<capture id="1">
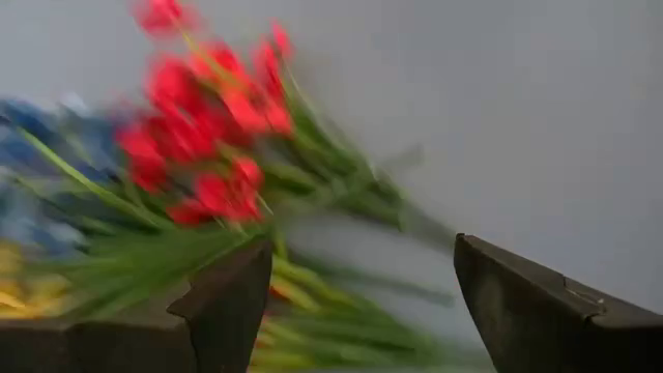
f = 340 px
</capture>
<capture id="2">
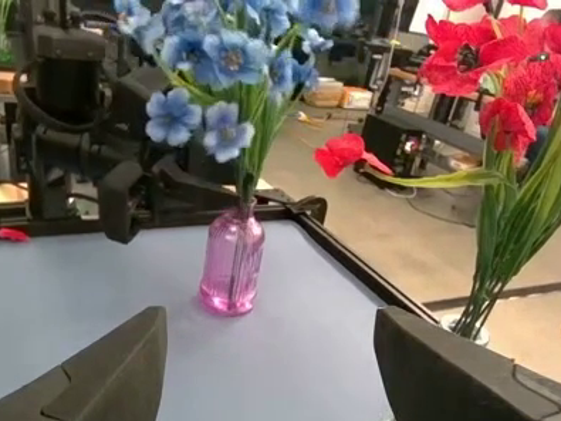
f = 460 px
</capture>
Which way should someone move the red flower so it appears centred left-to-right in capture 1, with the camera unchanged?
right
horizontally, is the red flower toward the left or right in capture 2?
right
